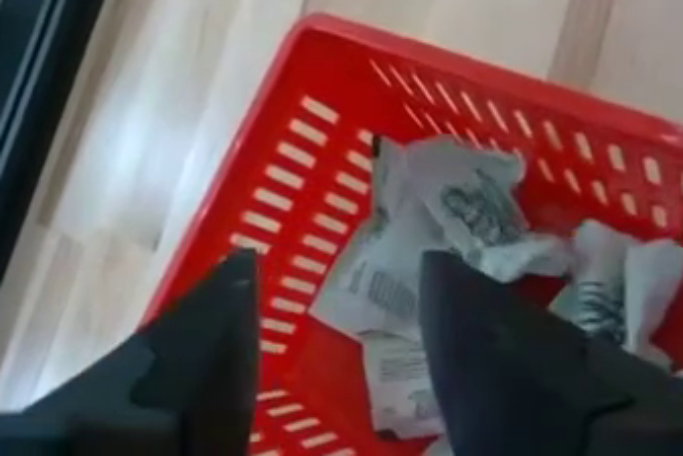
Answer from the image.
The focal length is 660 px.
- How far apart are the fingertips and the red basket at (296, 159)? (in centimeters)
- ~7.6 centimetres
